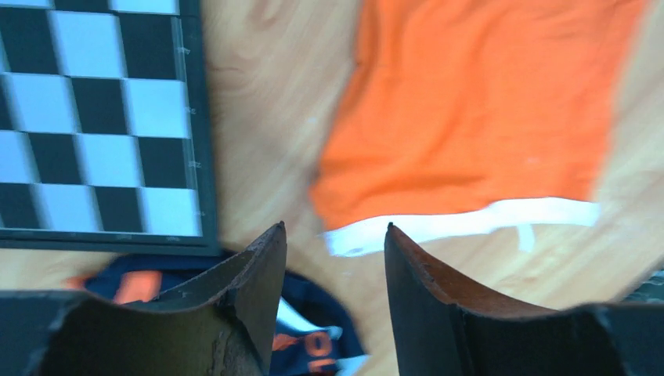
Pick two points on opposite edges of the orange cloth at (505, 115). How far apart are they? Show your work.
True size: about 18.7 cm
Opposite edges: (337, 115), (611, 115)
Size in the image = 611 - 337 = 274 px
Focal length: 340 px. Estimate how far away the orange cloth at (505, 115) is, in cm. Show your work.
Distance from the camera = focal length * true size / size in the image = 340 * 18.7 / 274 = 23.2 cm
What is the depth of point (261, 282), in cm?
9.2
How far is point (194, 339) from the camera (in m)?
0.050
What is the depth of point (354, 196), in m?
0.245
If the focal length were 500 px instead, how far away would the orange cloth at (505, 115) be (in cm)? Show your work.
Distance from the camera = focal length * true size / size in the image = 500 * 18.7 / 274 = 34.1 cm
